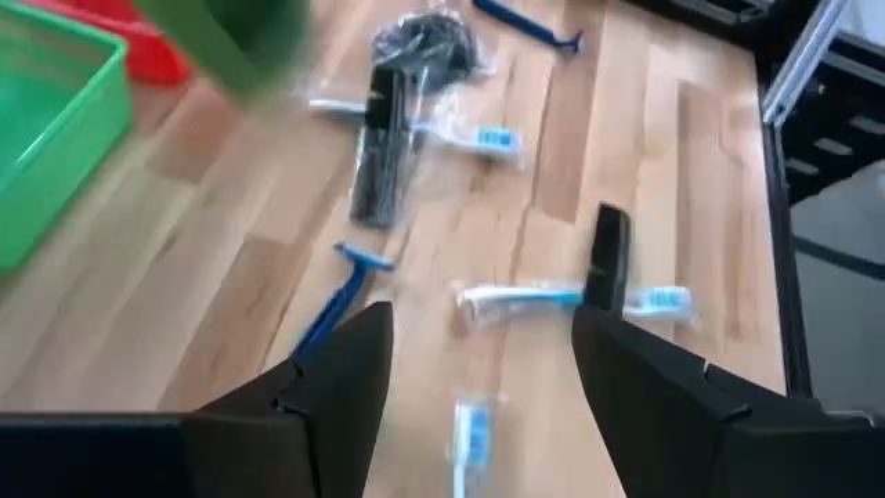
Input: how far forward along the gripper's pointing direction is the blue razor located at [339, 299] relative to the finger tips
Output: Depth-wise, along the approach, the blue razor located at [339, 299] lies in front of the fingers by 16.0 cm.
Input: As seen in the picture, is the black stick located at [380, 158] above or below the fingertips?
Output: In the picture, the black stick located at [380, 158] is above the fingertips.
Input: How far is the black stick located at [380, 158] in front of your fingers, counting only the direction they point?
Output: Only counting the approach direction, the black stick located at [380, 158] is forward of the fingertip plane by 22.7 cm.
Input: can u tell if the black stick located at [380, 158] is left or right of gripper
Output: Relative to the end effector, the black stick located at [380, 158] falls on the left.
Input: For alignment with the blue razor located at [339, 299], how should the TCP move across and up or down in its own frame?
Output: Aligning the claw with the blue razor located at [339, 299] in the gripper frame takes 7.8 cm to the left and 6.9 cm down.
